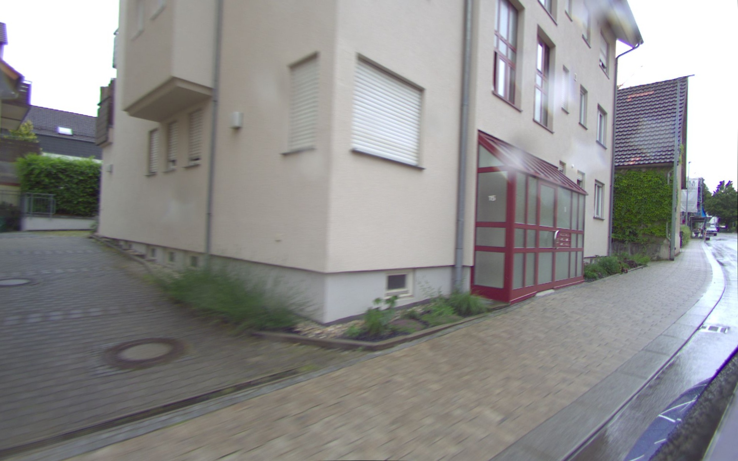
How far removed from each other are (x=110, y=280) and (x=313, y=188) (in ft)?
15.0

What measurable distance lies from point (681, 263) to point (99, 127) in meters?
21.8

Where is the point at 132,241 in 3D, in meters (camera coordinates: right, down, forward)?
(-6.46, 0.40, 10.63)

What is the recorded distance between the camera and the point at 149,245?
9.76 metres

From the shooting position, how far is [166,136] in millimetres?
8839

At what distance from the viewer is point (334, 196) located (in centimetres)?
477

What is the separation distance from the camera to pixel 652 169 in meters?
18.2

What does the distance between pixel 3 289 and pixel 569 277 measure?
34.7 feet

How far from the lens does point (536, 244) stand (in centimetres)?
716

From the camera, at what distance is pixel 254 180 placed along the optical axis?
597 centimetres

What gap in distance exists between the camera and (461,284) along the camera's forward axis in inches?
267

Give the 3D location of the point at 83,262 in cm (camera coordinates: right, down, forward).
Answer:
(-623, 79, 848)

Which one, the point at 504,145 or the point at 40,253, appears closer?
the point at 504,145

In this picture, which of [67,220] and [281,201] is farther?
[67,220]

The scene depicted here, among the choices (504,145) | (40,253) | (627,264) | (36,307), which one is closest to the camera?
(36,307)

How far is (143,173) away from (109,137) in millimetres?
3581

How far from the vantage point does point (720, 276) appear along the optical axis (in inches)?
473

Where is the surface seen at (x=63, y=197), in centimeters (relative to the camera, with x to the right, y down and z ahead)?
(-1401, -129, 1781)

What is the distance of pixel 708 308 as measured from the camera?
22.9 feet

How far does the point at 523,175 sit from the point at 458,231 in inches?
57.2

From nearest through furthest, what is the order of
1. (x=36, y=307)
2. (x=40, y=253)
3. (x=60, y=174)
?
(x=36, y=307), (x=40, y=253), (x=60, y=174)

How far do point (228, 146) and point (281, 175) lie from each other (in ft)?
5.93

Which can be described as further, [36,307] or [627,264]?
[627,264]
